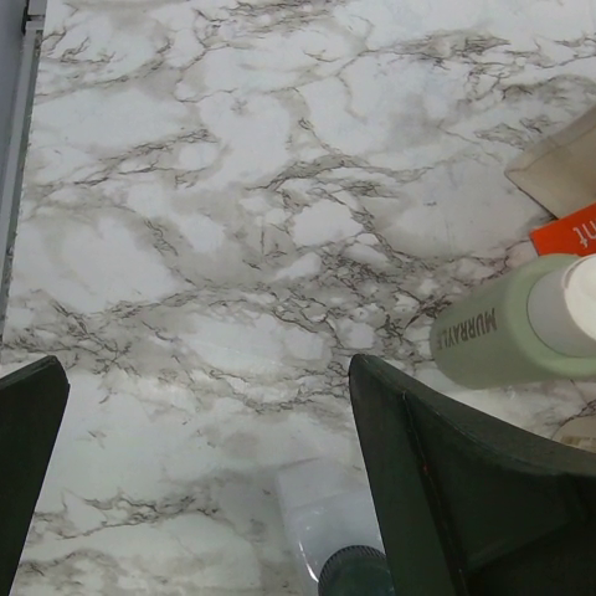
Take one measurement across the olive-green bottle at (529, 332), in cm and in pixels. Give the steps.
Real span ≈ 6.9 cm
Opposite edges: (523, 266), (534, 381)
Span in the image = sqrt((534 - 523)^2 + (381 - 266)^2) = 116 px
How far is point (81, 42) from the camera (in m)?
0.462
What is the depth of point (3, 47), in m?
0.473
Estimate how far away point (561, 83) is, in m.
0.427
